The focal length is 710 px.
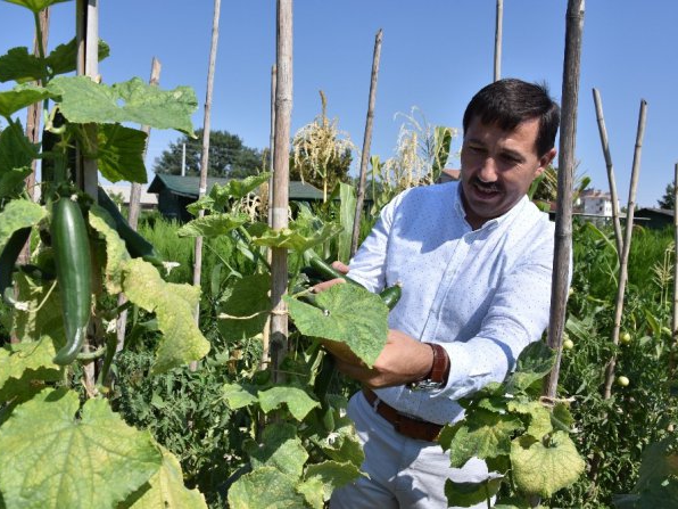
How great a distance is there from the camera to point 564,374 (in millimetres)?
3522

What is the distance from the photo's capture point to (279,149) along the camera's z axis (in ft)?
4.09

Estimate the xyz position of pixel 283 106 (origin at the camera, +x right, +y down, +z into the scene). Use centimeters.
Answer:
(-10, -26, 124)

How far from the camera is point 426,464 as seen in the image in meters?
2.13

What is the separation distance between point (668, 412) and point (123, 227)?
2.66 m

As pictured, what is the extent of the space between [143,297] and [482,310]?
120 cm

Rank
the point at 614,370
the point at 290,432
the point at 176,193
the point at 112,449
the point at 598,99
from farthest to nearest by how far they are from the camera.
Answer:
the point at 176,193
the point at 614,370
the point at 598,99
the point at 290,432
the point at 112,449

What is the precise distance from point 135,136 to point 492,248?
1.21 metres

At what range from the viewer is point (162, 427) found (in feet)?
9.90

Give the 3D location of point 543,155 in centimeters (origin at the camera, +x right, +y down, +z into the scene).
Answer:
(58, -28, 203)

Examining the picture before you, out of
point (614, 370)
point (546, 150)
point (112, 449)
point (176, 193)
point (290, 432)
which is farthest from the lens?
point (176, 193)

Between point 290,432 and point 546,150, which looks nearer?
point 290,432

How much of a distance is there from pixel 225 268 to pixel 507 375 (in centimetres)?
374

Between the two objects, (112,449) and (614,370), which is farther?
(614,370)

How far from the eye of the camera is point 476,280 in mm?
2042

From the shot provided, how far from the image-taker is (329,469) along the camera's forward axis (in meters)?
1.35

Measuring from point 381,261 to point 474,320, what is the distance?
14.7 inches

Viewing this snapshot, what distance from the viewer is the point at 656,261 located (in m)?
5.99

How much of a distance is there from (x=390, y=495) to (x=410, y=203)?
93 centimetres

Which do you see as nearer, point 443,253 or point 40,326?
point 40,326

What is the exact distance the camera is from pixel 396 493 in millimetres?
2192

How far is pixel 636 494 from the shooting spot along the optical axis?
200 centimetres

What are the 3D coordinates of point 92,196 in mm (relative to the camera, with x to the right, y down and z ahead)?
(-382, -90, 1097)
